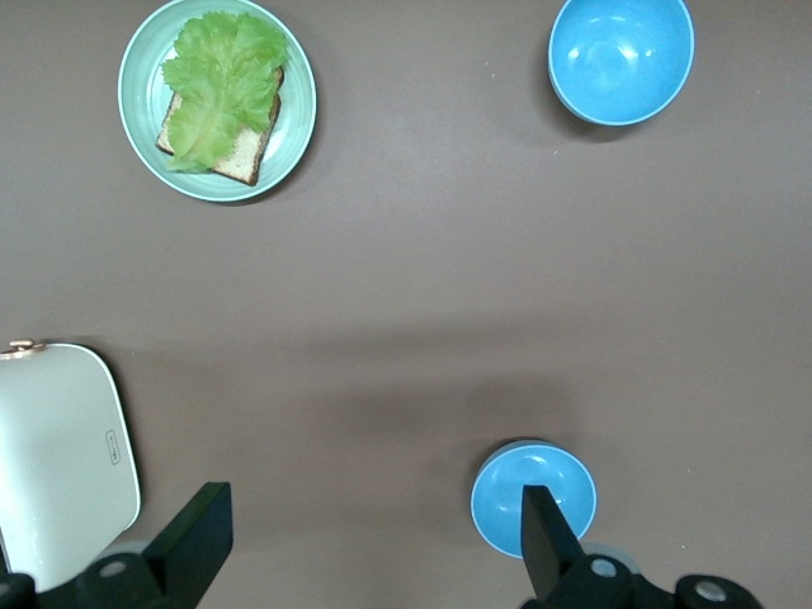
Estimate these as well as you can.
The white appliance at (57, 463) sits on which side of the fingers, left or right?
left
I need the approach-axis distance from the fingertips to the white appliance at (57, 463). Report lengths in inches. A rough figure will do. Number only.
11
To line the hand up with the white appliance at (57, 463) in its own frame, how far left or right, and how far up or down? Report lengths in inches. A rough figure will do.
left: 12, down: 4
